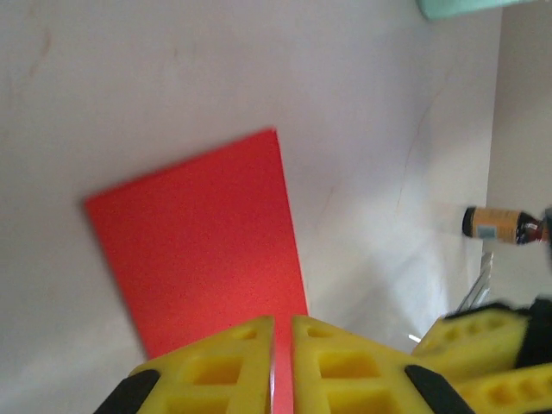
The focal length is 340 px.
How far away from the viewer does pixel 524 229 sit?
40.4cm

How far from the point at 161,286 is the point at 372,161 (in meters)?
0.176

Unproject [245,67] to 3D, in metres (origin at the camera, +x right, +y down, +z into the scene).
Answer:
(-0.014, -0.064, 0.155)

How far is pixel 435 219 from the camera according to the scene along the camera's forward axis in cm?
36.8

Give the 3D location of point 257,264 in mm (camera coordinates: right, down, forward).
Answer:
(-10, 30, 178)

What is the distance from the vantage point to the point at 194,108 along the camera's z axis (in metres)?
0.139

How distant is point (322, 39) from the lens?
191mm

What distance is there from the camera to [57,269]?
0.364ft

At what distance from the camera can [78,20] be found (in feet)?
0.346

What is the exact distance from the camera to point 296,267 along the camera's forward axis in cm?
20.2

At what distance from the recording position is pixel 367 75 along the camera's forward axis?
9.08 inches

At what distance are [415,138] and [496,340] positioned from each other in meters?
0.184

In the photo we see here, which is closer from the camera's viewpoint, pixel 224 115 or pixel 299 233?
pixel 224 115

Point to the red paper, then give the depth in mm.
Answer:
(199, 251), 151 mm

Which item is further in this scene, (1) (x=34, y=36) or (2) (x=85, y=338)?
(2) (x=85, y=338)

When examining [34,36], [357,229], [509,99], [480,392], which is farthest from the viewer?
[509,99]

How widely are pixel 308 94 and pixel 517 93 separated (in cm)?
50.0

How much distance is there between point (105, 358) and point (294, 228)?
0.112 m
